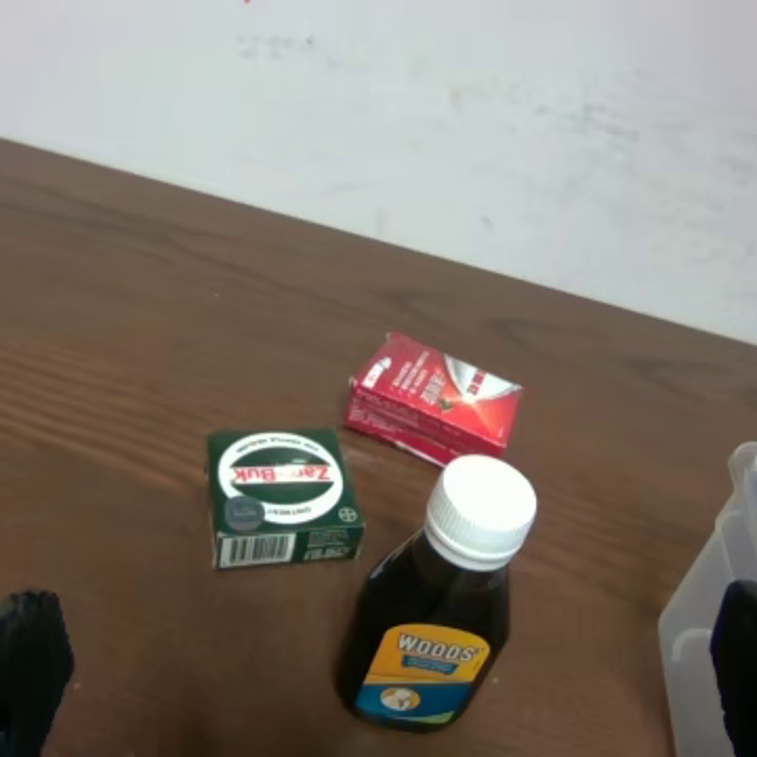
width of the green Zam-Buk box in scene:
0.06 meters
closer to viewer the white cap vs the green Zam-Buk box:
the white cap
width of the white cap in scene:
0.03 meters
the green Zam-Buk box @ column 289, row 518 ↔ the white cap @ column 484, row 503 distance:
0.12 meters
